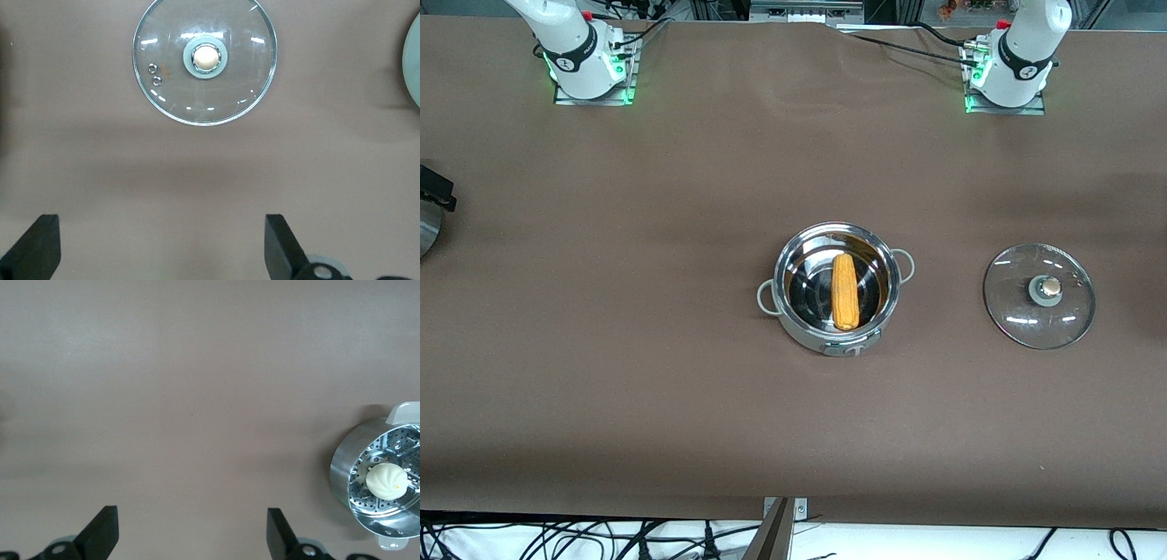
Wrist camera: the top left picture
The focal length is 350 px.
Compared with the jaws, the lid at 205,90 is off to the right.
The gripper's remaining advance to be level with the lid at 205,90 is 42.9 cm.
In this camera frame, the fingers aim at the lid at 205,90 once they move up.
